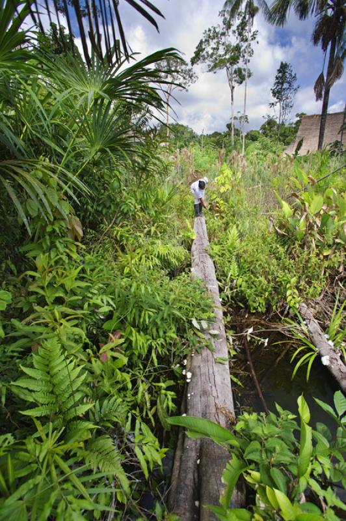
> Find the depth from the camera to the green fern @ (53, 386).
182.5 cm
